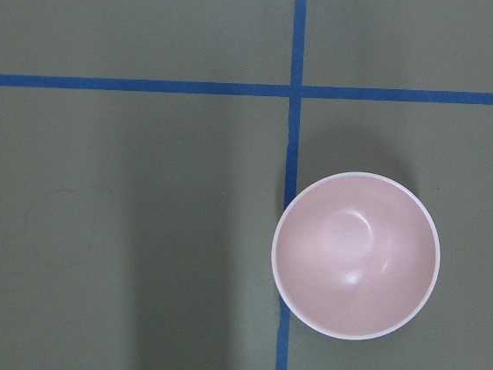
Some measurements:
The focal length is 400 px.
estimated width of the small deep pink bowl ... 11 cm.
